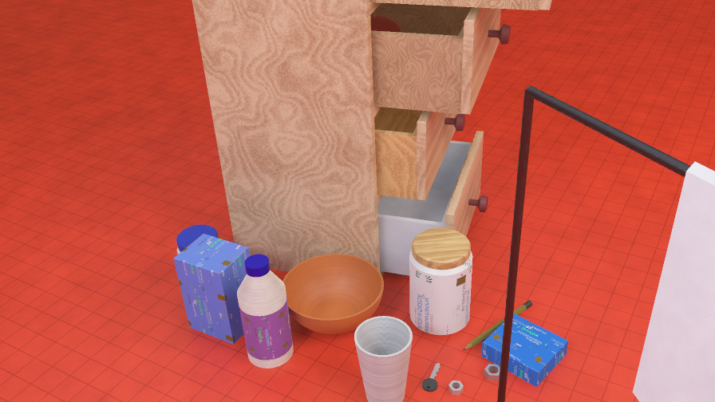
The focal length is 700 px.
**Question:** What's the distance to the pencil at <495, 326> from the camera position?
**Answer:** 962 mm

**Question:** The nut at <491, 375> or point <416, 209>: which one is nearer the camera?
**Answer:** the nut at <491, 375>

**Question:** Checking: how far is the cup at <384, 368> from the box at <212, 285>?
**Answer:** 260 mm

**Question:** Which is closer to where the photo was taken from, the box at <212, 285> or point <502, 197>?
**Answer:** the box at <212, 285>

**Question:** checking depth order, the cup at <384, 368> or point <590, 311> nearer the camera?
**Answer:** the cup at <384, 368>

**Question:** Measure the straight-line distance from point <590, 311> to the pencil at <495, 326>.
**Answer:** 143 mm

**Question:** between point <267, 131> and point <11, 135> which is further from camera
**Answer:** point <11, 135>

